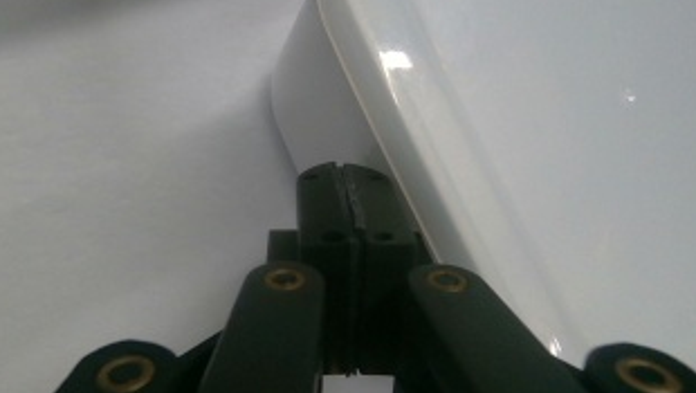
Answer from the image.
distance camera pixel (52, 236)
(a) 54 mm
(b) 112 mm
b
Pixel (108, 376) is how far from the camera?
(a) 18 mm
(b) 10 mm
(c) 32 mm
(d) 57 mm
d
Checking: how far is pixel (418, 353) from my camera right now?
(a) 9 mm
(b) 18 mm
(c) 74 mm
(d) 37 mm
c
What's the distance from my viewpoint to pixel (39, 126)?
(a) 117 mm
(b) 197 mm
a
